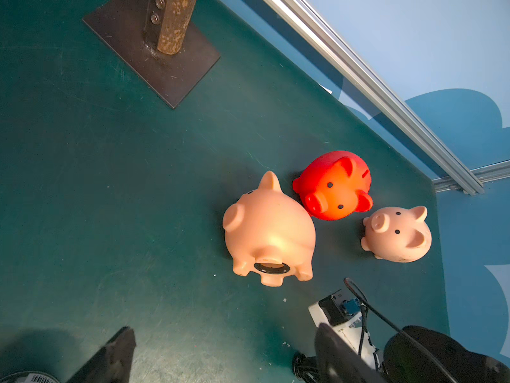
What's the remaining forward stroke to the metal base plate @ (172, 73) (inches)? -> 12 inches
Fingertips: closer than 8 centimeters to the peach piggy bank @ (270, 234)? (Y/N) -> N
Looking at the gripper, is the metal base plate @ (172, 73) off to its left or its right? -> left
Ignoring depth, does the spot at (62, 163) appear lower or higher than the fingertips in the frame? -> higher
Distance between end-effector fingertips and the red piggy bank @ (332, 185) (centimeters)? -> 29 centimeters
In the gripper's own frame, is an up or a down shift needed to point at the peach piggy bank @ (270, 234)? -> down
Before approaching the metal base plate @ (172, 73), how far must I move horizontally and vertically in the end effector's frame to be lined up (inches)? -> left 3 inches and up 4 inches
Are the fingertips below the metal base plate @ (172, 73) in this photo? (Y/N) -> Y
